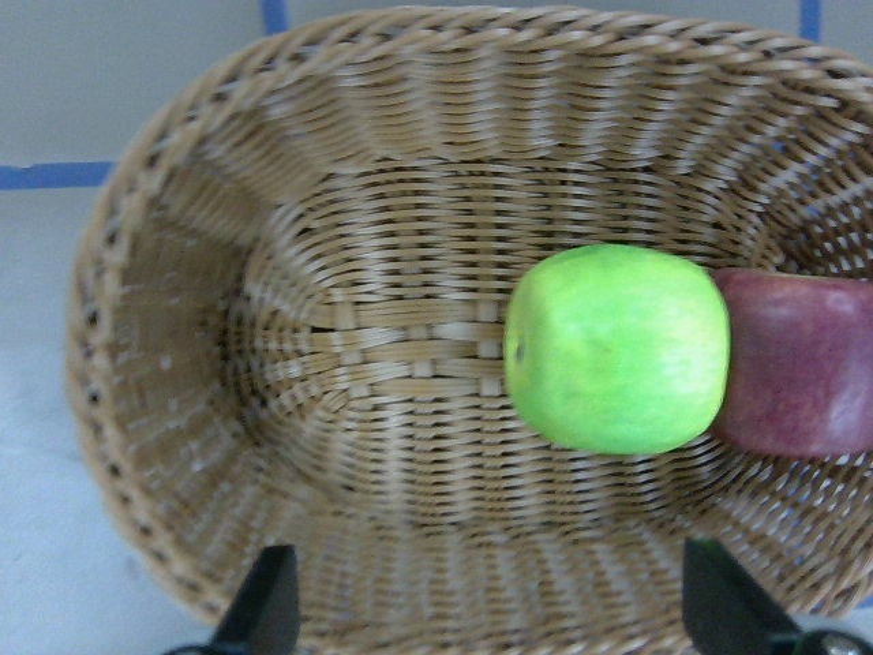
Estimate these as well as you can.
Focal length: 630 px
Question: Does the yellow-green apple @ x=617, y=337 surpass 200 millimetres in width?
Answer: No

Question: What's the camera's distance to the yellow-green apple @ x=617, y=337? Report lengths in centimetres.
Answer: 21.1 centimetres

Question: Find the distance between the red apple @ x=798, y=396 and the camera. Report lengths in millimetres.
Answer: 232 millimetres

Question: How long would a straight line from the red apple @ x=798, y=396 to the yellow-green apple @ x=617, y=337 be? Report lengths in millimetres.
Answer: 78 millimetres

